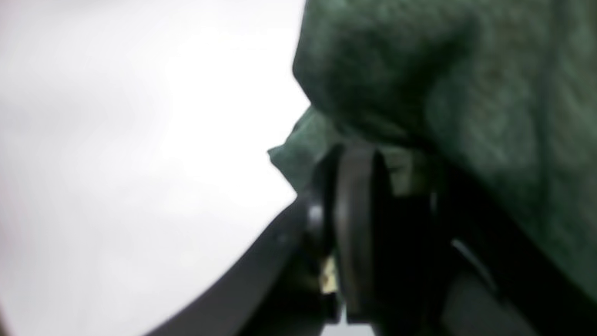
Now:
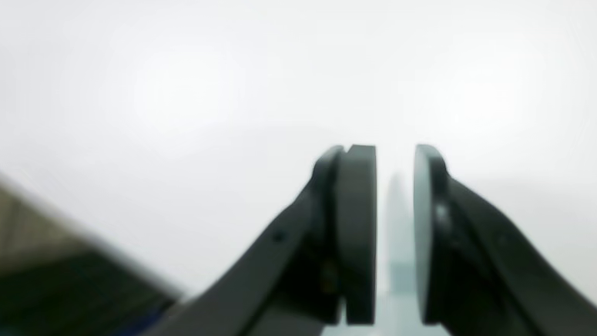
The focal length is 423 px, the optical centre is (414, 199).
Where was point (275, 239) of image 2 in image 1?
on the gripper
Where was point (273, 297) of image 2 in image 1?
on the gripper
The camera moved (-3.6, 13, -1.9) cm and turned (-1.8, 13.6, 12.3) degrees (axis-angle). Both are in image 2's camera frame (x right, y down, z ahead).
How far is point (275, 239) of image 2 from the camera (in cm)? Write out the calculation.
In image 1: it moves with the camera, so can't triangulate
Depth ≈ 8.3 cm
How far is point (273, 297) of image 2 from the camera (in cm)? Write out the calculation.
In image 1: it moves with the camera, so can't triangulate
Depth ≈ 7.0 cm
